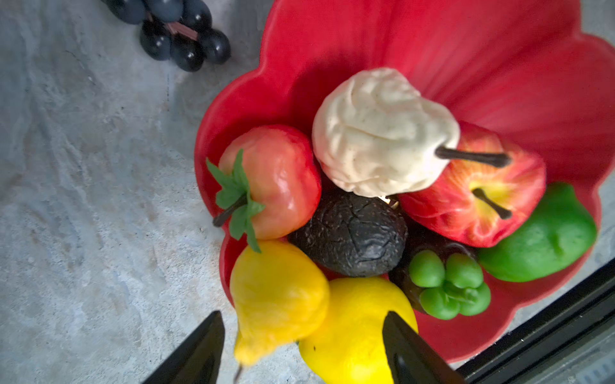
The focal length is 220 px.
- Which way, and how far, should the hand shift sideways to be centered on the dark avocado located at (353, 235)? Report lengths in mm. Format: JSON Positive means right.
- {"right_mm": 30}
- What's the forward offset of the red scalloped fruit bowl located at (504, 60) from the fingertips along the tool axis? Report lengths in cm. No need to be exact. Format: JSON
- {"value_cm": 9}
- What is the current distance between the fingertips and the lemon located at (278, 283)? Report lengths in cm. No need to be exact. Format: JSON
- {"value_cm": 2}
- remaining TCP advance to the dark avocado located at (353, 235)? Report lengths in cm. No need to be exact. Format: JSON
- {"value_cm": 4}
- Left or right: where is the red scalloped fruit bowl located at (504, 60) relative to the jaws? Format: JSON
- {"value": "right"}
